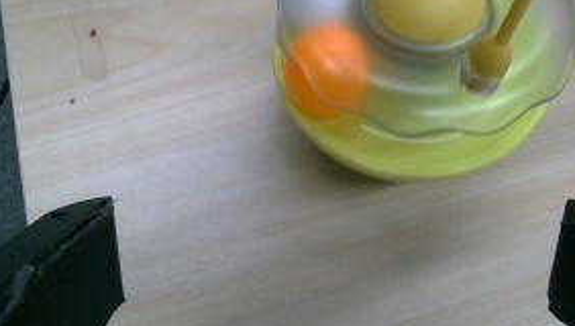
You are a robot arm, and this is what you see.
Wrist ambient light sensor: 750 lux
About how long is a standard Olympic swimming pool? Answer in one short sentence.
A standard Olympic swimming pool is 50 metres long.
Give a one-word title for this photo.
Tabletop
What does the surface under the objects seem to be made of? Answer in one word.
Wood
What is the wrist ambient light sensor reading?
750 lux
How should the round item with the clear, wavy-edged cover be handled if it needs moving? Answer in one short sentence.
Hold it by its base and keep it level so nothing on it gets knocked loose.
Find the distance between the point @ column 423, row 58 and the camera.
116 mm
